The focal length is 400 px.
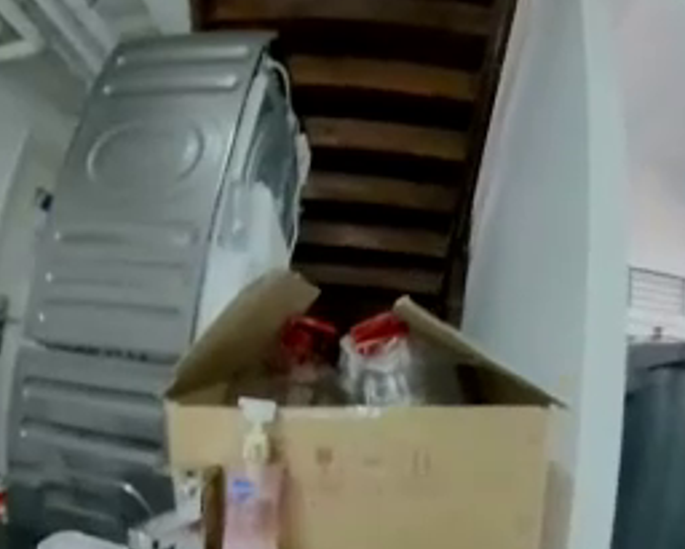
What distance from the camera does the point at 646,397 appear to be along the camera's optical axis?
0.754 m

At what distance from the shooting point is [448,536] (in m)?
0.426

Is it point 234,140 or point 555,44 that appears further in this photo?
point 555,44

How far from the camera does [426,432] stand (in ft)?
1.477

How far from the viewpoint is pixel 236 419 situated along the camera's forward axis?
0.496 m

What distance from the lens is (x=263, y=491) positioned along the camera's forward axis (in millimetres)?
441

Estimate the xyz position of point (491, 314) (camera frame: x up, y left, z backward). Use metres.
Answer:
(-0.157, -0.624, -1.638)

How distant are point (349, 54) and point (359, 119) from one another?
0.953ft

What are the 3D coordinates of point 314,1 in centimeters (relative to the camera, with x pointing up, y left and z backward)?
(110.0, 15.2, -158.5)

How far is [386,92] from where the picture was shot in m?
1.714

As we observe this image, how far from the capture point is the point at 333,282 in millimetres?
2371

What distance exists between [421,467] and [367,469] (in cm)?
6.7

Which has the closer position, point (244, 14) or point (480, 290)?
point (244, 14)

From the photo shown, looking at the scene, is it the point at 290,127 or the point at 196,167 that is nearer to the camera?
the point at 196,167

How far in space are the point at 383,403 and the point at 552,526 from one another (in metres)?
0.450

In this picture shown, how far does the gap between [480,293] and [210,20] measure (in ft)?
5.653

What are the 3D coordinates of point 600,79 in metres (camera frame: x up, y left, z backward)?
(0.517, -0.596, -0.859)

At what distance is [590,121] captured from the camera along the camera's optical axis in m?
0.824

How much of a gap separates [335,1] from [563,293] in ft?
4.765

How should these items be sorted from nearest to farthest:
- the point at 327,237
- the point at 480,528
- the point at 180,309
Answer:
the point at 480,528, the point at 180,309, the point at 327,237

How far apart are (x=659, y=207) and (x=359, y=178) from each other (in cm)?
264.4

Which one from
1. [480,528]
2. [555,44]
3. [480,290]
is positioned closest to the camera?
[480,528]

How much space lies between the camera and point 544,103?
1208 millimetres
